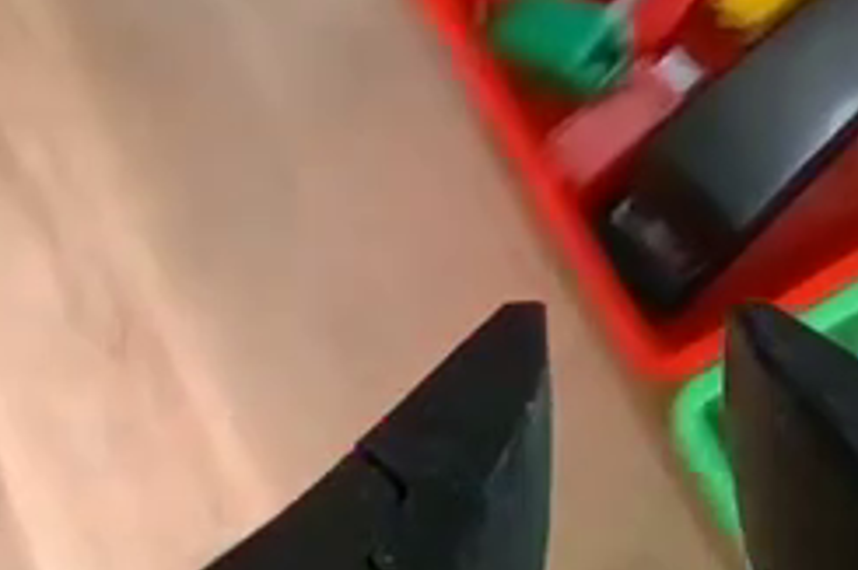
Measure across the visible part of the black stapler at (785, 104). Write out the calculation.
True span ≈ 2.8 cm
Edge pixels: (740, 59), (837, 156)
Span in the image = √((837 − 740)² + (156 − 59)²) = 137 px
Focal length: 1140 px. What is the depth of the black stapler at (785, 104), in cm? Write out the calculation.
Distance from the camera = focal length × true span ÷ span in the image = 1140 × 2.8 ÷ 137 = 23.3 cm
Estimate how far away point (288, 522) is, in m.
0.066
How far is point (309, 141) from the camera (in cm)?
28.7
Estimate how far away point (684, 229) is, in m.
0.237
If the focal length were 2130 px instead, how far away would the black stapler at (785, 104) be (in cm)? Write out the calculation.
Distance from the camera = focal length × true span ÷ span in the image = 2130 × 2.8 ÷ 137 = 43.5 cm
